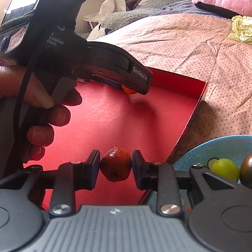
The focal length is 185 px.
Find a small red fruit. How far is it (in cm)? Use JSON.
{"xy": [115, 164], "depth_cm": 12.9}
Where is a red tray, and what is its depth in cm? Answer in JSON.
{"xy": [116, 117], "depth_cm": 25.7}
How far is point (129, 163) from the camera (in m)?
0.132
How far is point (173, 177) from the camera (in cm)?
8.1
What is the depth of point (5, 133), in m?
0.117
